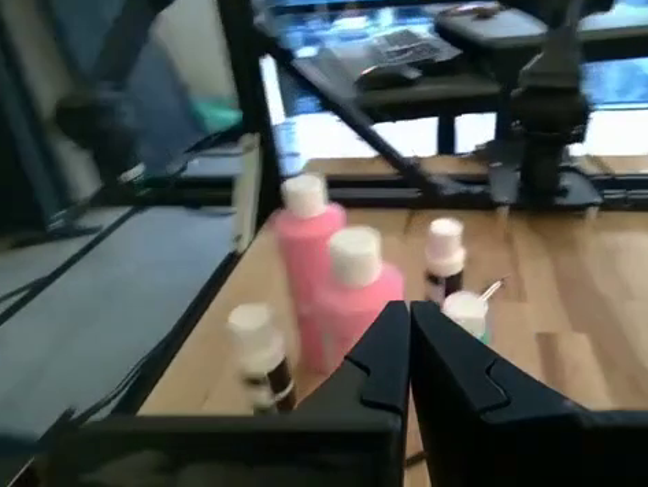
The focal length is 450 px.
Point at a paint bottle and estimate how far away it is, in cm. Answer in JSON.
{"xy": [260, 349], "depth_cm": 29.0}
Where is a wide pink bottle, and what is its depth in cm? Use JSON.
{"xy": [365, 286], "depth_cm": 23.6}
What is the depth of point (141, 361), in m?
0.393
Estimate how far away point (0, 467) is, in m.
0.256
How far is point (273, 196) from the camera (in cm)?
61.2
